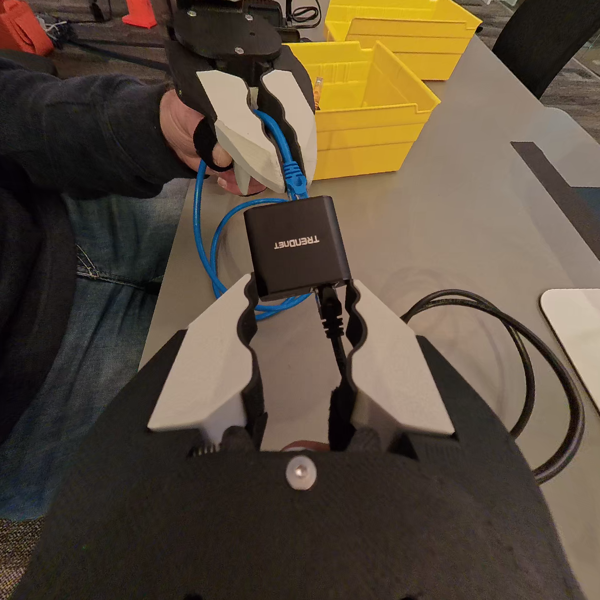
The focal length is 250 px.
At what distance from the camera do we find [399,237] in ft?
1.149

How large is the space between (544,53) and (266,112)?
3.926 feet

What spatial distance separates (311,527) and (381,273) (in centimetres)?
30.4

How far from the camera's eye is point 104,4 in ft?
8.824

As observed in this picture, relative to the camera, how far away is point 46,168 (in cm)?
28.1

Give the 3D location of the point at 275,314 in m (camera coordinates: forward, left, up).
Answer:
(0.285, 0.028, -0.017)

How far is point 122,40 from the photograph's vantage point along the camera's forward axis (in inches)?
92.38

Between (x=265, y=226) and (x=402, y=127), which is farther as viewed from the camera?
(x=402, y=127)

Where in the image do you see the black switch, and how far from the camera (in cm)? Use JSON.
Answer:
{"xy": [297, 247], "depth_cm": 13.8}

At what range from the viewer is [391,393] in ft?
0.229

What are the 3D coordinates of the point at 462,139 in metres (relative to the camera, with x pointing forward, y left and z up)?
(0.483, -0.312, 0.308)

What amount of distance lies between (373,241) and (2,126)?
0.424 meters

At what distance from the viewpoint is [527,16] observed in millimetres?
893

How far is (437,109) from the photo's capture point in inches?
21.07

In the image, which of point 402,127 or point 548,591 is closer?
point 548,591

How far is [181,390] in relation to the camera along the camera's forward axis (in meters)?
0.070

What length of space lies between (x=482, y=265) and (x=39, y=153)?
53.4 centimetres

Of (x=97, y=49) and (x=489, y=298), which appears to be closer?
(x=489, y=298)
